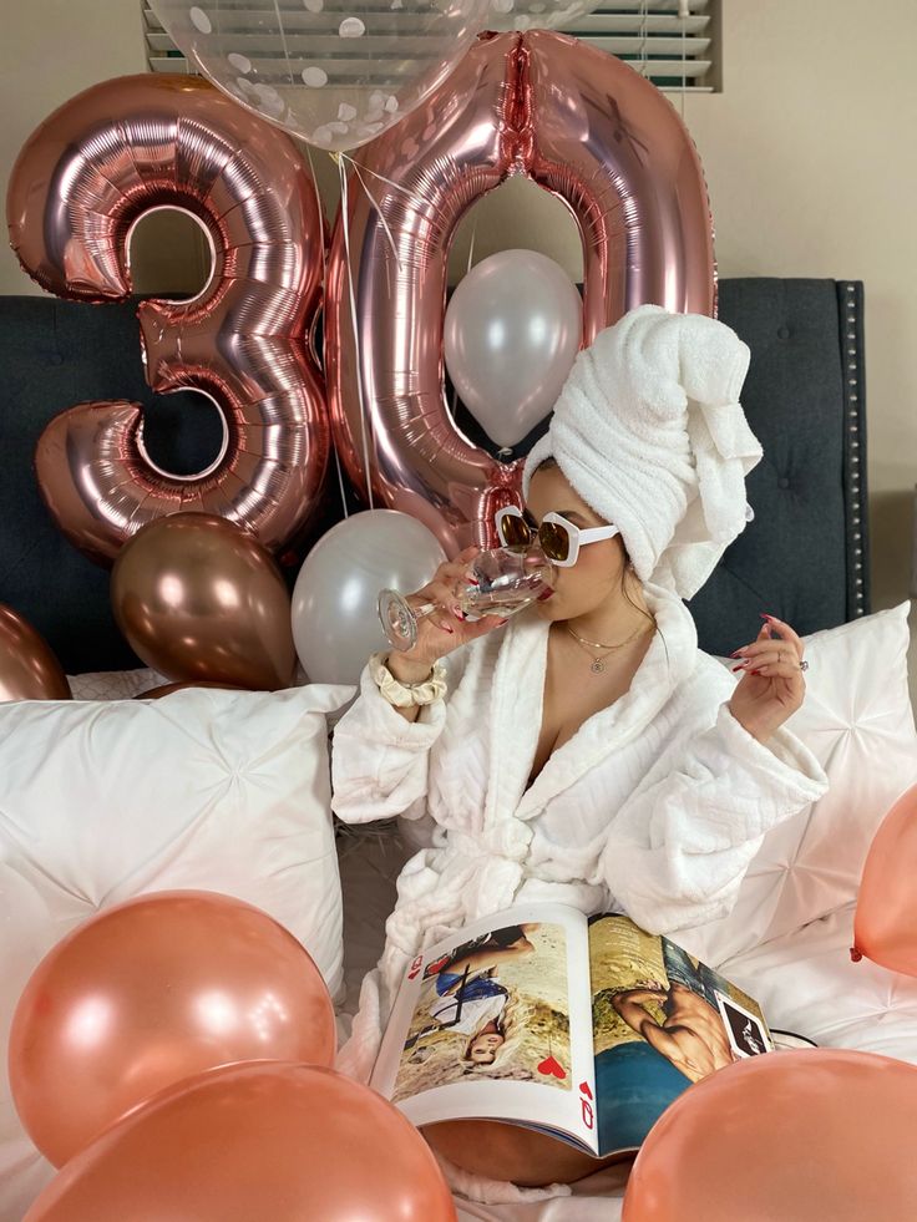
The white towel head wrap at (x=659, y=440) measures 0.27 m across.
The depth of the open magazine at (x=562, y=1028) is 1.90 m.
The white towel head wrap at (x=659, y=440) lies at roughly 2.10 m from the camera.
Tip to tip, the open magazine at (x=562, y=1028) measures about 0.41 m.
